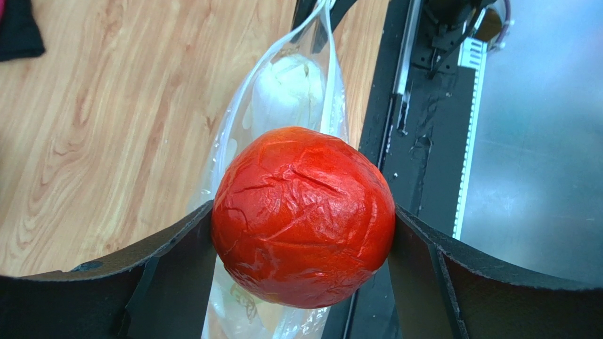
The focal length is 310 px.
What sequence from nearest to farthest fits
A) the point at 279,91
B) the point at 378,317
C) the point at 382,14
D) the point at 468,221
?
the point at 279,91
the point at 378,317
the point at 468,221
the point at 382,14

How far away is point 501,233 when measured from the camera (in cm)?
43.6

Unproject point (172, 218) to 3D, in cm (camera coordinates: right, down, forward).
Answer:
(-16.8, 5.8, 38.4)

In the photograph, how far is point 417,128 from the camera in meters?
0.441

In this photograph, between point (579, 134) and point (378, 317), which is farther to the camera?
point (579, 134)

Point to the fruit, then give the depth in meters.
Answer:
(303, 215), 0.106 meters

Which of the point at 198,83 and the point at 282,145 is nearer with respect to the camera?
the point at 282,145

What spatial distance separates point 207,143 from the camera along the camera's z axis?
15.81 inches

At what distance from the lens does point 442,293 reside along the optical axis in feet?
0.274

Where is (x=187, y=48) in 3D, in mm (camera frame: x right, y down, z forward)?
(-161, -169, 414)

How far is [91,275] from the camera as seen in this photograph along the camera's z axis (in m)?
0.062

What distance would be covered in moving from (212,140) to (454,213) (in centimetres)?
34.8

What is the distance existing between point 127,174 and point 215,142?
11.5 cm

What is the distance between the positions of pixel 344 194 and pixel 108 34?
1.463 ft

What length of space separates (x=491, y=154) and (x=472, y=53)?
0.524 feet

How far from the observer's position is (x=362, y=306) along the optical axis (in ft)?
1.315

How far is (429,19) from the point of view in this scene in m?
0.460

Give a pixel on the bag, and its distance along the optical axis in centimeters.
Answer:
(283, 99), 21.2 centimeters

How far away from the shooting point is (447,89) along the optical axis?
1.490 ft
